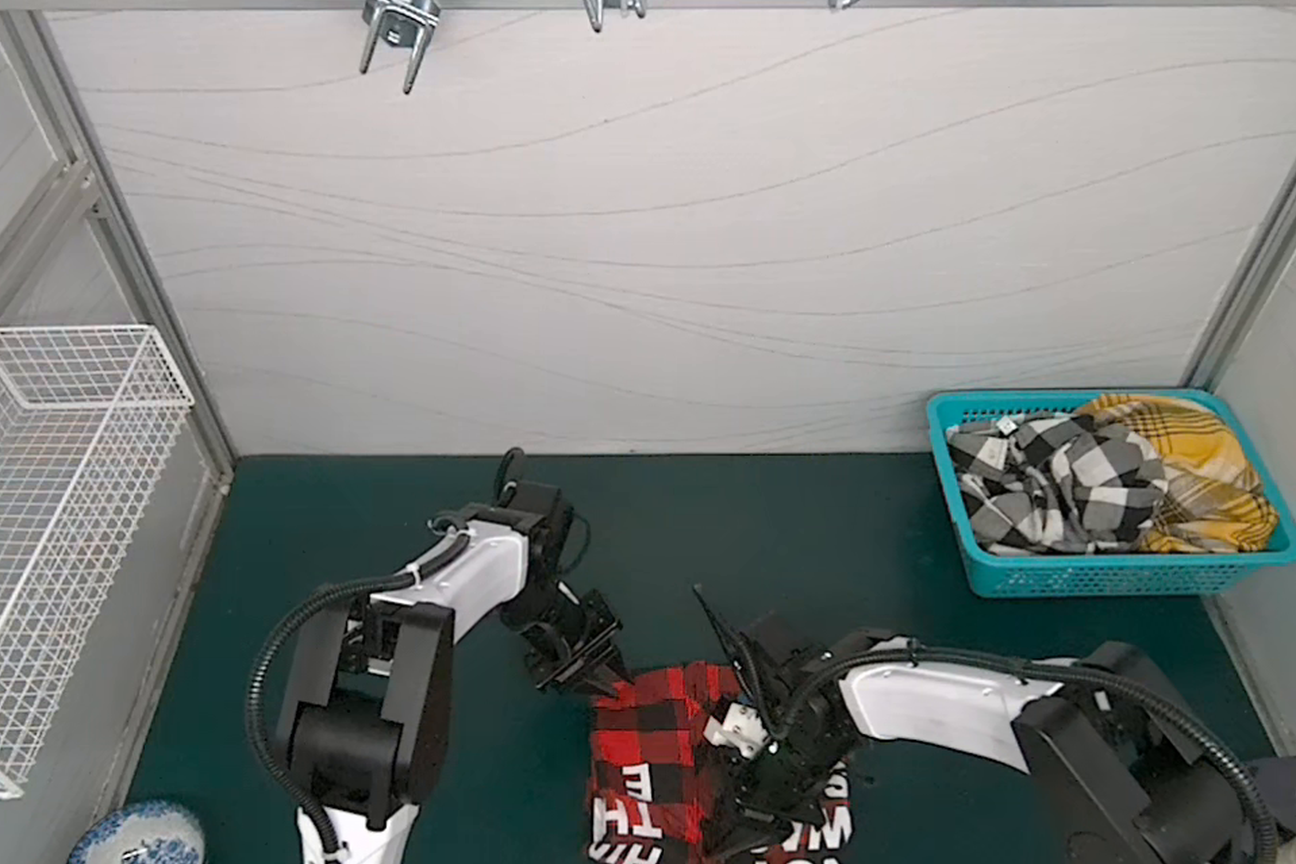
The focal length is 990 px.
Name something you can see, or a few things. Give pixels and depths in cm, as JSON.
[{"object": "black white plaid shirt", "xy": [1045, 483], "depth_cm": 111.9}, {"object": "teal plastic basket", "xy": [989, 573], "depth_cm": 106.8}]
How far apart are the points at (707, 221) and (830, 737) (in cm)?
56.6
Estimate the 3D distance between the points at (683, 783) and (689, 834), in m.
0.046
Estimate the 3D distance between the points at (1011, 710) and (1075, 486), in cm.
60.6
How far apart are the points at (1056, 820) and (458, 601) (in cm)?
39.5
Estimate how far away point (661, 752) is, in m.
0.937
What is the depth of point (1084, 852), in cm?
54.6
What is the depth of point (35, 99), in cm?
89.8
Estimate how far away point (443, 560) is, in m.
0.698
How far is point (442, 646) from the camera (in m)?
0.611
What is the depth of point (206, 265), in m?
1.062
